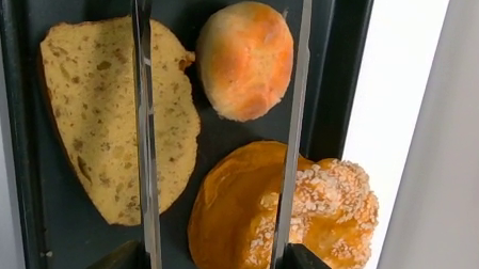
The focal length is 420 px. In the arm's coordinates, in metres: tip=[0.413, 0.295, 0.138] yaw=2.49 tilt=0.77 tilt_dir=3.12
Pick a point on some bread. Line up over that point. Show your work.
Bread: pixel (86, 57)
Where the gripper would land: (104, 170)
Gap right in the image ≈ -0.002 m
Gap up in the image ≈ 0.057 m
Image right, in the arm's axes = (cos(yaw), sin(yaw)) = (cos(2.49), sin(2.49)) = (-0.795, 0.606)
Image up, in the arm's axes = (-sin(yaw), cos(yaw)) = (-0.606, -0.795)
Move = gap right × image right + gap up × image up = -0.002 × (-0.795, 0.606) + 0.057 × (-0.606, -0.795) = (-0.033, -0.047) m
Target = tip + move = (0.413, 0.295) + (-0.033, -0.047) = (0.380, 0.248) m
Length of the move = √((-0.033)² + (-0.047)²) = 0.057 m
Lined up before the move (within 0.02 m)? 0.057 ≥ 0.02, so no
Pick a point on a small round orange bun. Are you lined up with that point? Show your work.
Small round orange bun: pixel (245, 43)
Where the gripper would land: (104, 170)
Gap right in the image ≈ 0.082 m
Gap up in the image ≈ 0.060 m
Image right, in the arm's axes = (cos(yaw), sin(yaw)) = (cos(2.49), sin(2.49)) = (-0.795, 0.606)
Image up, in the arm's axes = (-sin(yaw), cos(yaw)) = (-0.606, -0.795)
Move = gap right × image right + gap up × image up = 0.082 × (-0.795, 0.606) + 0.060 × (-0.606, -0.795) = (-0.102, 0.002) m
Target = tip + move = (0.413, 0.295) + (-0.102, 0.002) = (0.311, 0.297) m
Length of the move = √((-0.102)² + 0.002²) = 0.102 m
Lined up (within 0.02 m)? 0.102 ≥ 0.02, so no
